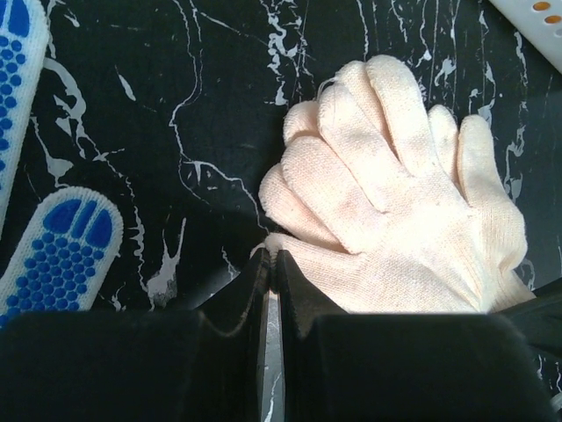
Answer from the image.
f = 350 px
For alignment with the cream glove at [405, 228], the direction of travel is right.
